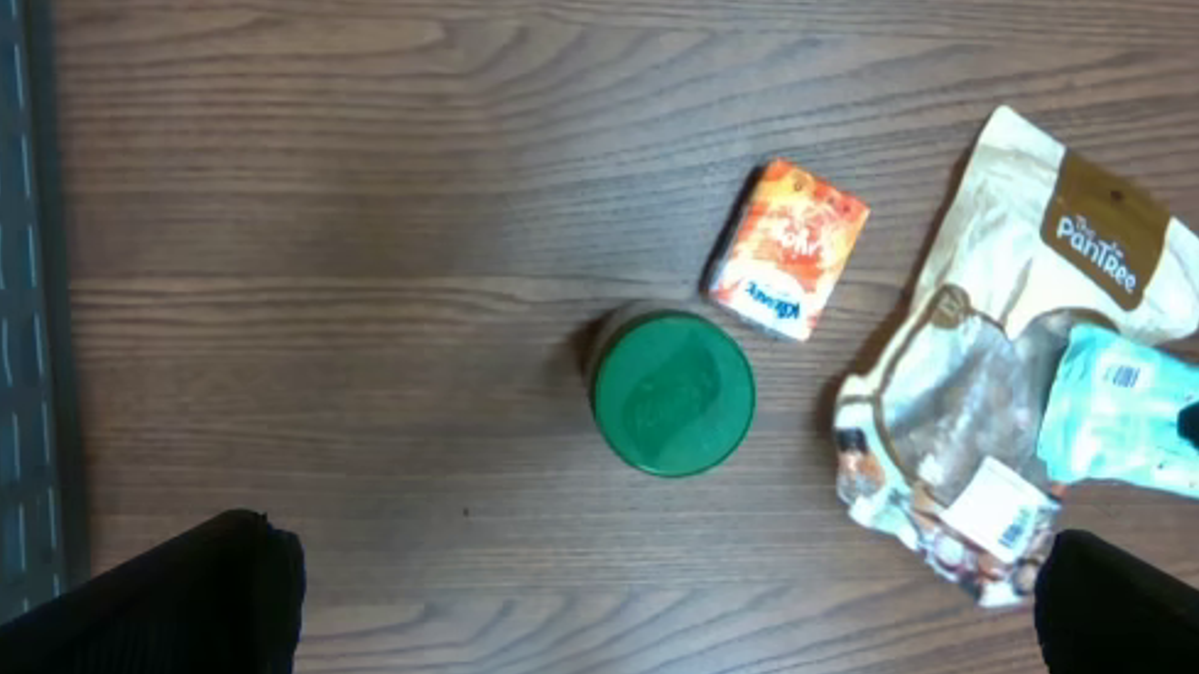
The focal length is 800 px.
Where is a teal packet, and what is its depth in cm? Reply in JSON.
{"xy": [1126, 388], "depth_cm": 40.6}
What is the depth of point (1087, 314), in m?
0.410
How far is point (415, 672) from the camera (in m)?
0.394
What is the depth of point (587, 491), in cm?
40.0
